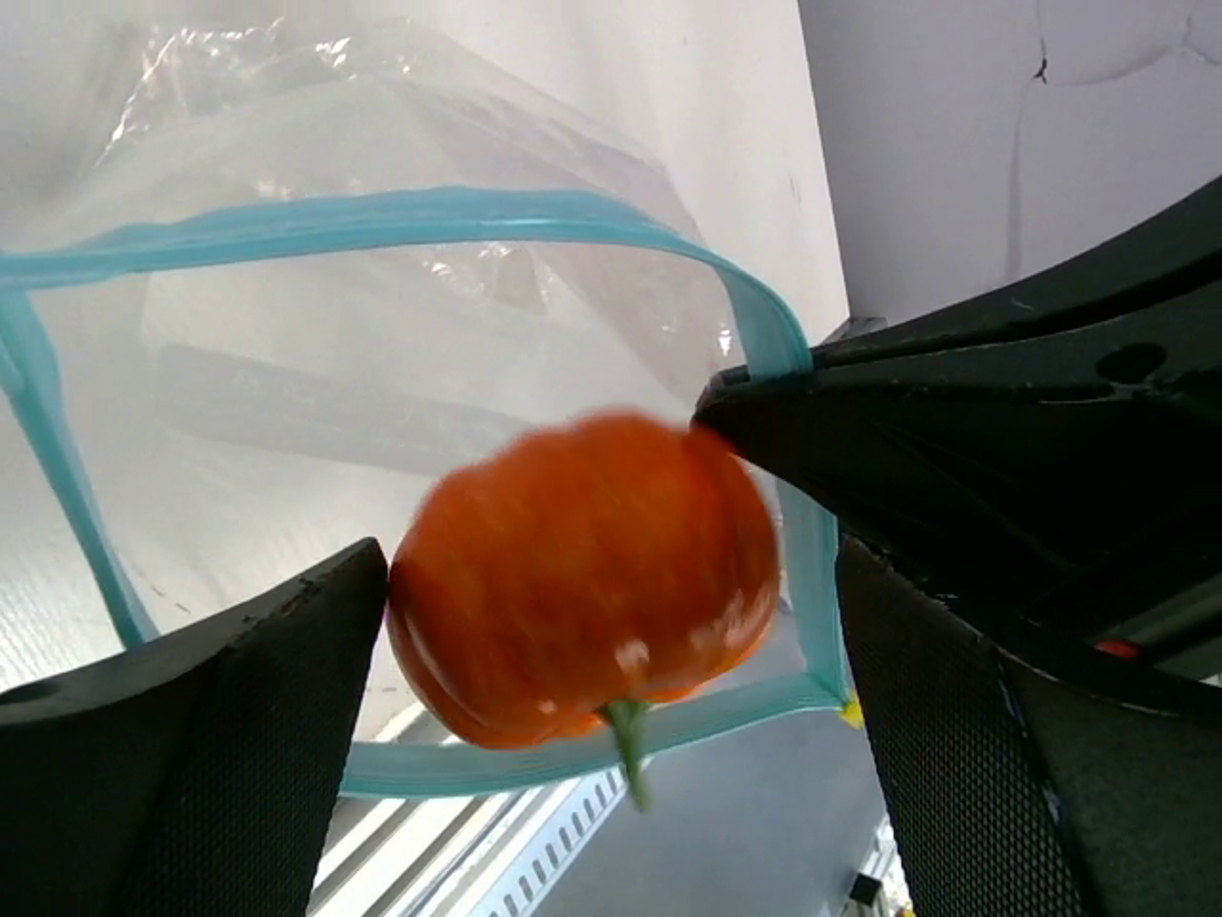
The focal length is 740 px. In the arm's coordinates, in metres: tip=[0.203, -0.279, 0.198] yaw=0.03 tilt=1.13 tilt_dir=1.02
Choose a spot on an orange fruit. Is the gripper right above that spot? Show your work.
Orange fruit: at (581, 574)
Where the gripper would land: (604, 545)
Offset right in the picture ~ -0.022 m
Offset up in the picture ~ -0.001 m
Picture right, in the arm's axes = (cos(yaw), sin(yaw)) = (cos(0.03), sin(0.03)) = (1.000, 0.030)
Picture up, in the arm's axes = (-sin(yaw), cos(yaw)) = (-0.030, 1.000)
Move = offset right * picture right + offset up * picture up = -0.022 * (1.000, 0.030) + (-0.001) * (-0.030, 1.000) = (-0.022, -0.002) m
Goal = tip + move = (0.203, -0.279) + (-0.022, -0.002) = (0.181, -0.281) m
Length of the move = sqrt((-0.022)**2 + (-0.002)**2) = 0.022 m
Lined up (within 0.02 m)? 0.022 >= 0.02, so no
